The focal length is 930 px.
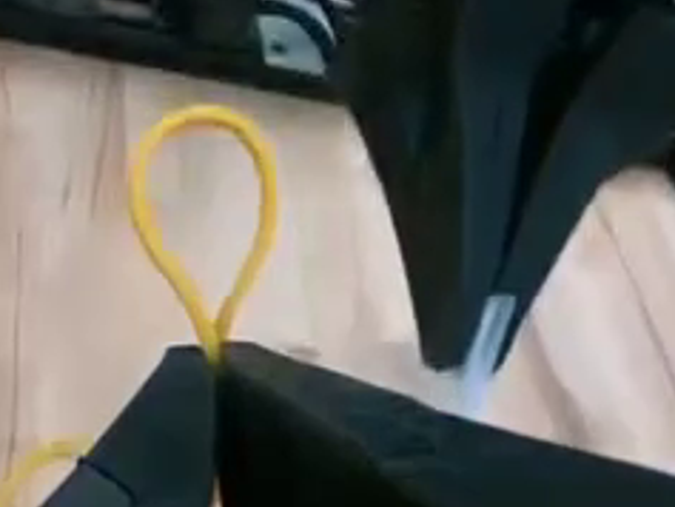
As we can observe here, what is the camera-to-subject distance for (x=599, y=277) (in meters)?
0.579

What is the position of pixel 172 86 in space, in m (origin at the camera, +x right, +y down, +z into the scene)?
(-0.093, -0.093, 0.509)

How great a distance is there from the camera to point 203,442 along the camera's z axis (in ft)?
0.261

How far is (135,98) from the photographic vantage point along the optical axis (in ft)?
1.611

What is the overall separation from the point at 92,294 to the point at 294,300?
0.103 meters

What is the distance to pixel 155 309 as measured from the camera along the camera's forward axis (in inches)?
16.45

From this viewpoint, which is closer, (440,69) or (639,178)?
(440,69)

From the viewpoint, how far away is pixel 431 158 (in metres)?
0.198

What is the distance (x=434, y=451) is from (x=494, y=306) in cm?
11.6

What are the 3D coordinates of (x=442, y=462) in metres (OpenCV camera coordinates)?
(0.007, 0.014, 0.067)

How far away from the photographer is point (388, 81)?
0.214 meters

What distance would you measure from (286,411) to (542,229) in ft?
0.382

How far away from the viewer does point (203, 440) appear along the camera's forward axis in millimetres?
80

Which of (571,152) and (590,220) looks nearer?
(571,152)

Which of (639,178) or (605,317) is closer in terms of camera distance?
(605,317)

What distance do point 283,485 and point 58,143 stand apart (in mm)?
405

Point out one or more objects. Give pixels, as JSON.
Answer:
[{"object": "yellow rubber band", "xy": [206, 217]}]

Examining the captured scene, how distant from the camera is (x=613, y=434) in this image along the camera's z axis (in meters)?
0.509
